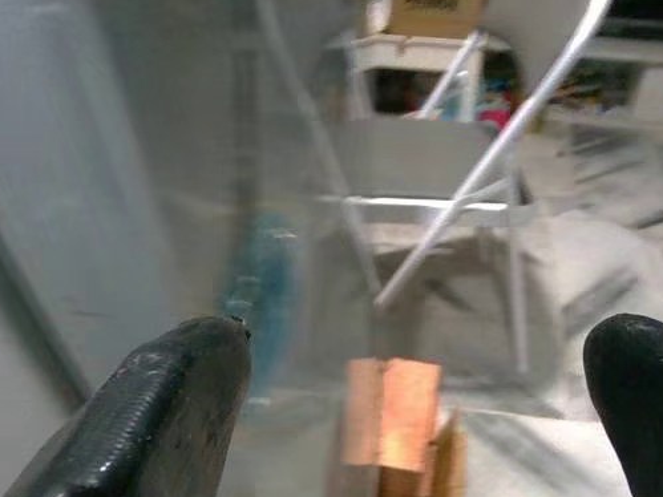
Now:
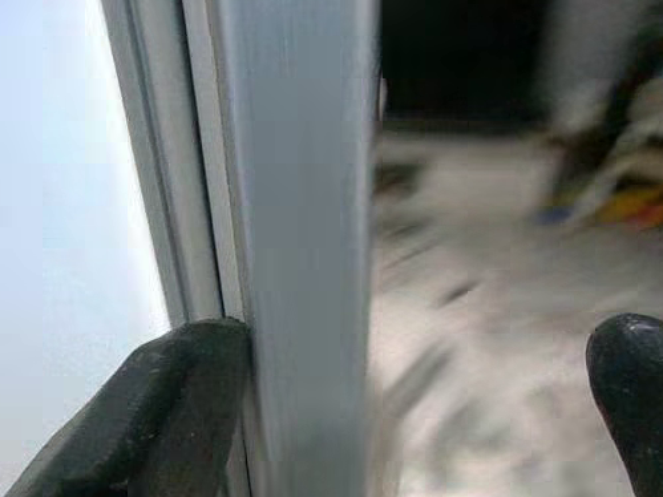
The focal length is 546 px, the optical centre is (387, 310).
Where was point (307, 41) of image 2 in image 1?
out of view
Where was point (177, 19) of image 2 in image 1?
out of view
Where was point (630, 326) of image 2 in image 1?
on the gripper
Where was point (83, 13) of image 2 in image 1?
out of view
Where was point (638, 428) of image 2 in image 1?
on the gripper
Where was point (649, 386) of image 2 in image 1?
on the gripper
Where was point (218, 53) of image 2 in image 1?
out of view
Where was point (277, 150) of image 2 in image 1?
out of view
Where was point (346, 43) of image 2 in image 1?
out of view
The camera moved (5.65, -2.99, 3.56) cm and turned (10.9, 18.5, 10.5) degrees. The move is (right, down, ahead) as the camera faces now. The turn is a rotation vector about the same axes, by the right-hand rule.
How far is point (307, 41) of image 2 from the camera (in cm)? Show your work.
Match in image 1: out of view, so can't triangulate
Estimated depth ≈ 7.2 cm
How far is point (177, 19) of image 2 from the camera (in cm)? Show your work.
Match in image 1: out of view, so can't triangulate
Estimated depth ≈ 8.2 cm
